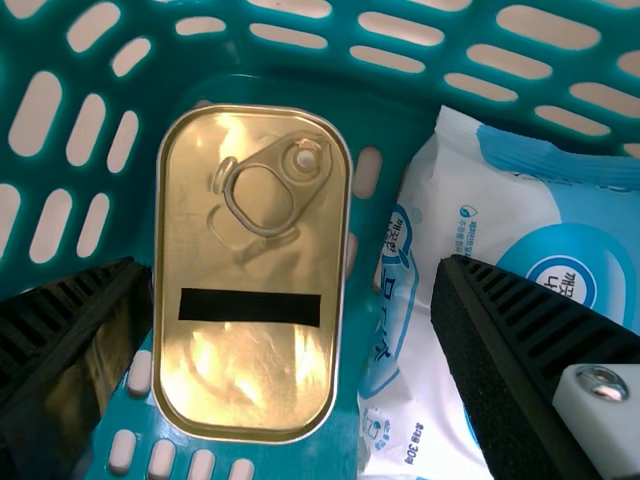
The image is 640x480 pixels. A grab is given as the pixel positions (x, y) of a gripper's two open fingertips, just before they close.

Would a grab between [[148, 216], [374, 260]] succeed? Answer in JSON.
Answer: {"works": true}

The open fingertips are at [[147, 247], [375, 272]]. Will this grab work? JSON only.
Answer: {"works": true}

